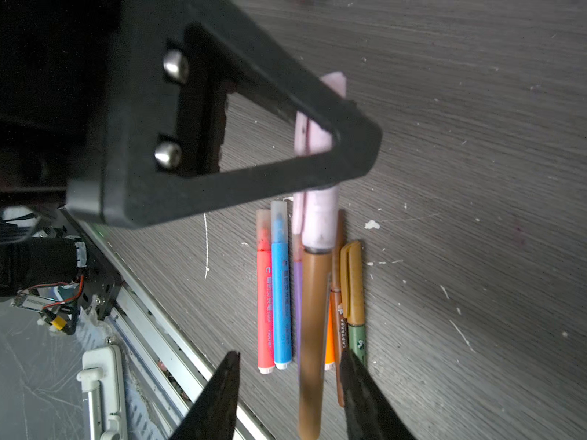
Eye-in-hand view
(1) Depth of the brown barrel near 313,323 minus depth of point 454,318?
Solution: That's about -71 millimeters.
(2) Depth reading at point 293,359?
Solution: Estimated at 211 millimeters.
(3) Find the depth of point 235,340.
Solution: 240 millimeters, roughly.
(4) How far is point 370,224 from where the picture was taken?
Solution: Depth: 195 millimeters.
